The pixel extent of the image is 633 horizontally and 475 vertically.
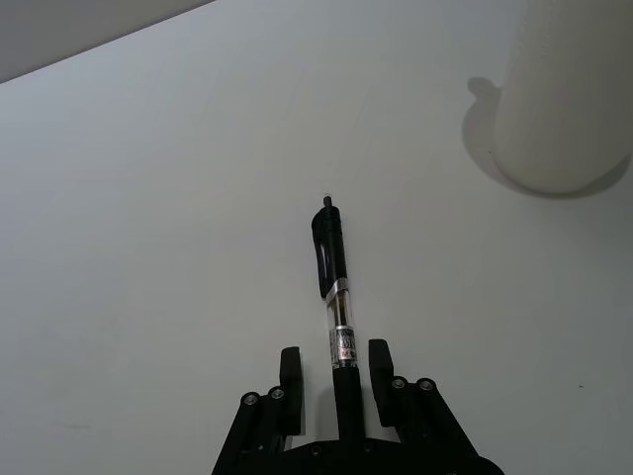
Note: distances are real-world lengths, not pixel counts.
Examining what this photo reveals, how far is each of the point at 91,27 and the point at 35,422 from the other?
29.4 cm

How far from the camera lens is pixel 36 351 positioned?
0.197 metres

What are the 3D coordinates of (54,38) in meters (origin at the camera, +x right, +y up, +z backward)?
(-0.211, 0.155, -0.309)

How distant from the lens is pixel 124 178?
248 millimetres

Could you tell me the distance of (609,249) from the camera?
0.645ft

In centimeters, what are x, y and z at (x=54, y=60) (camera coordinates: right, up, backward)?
(-21.9, 14.2, -32.1)

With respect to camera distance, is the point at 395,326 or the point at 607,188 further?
the point at 607,188

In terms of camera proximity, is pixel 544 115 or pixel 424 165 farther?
pixel 424 165

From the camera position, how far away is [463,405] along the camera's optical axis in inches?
6.61

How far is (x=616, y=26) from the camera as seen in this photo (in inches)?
4.97

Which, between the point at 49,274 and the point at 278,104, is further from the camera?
the point at 278,104

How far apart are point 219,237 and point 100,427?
0.106m

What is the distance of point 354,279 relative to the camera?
201 mm

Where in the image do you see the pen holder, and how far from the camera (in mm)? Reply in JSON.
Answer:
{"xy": [564, 99], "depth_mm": 161}

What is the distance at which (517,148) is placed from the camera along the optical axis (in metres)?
0.204

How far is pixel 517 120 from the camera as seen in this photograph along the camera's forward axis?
193 millimetres

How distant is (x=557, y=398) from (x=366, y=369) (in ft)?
0.271

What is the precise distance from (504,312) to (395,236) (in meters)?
0.065
